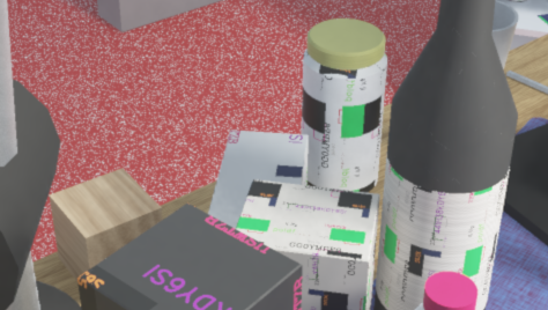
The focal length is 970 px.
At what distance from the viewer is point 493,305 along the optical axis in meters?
0.71

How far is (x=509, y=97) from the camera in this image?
564 millimetres

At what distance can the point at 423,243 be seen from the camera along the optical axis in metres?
0.60

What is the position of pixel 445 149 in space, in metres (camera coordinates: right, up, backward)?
(0.099, 0.003, -0.556)

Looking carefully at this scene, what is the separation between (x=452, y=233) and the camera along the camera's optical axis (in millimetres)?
589

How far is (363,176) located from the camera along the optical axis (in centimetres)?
80.1

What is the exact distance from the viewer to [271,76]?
2.46 m

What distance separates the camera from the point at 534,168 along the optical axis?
2.738ft

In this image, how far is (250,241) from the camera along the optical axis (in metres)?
0.46
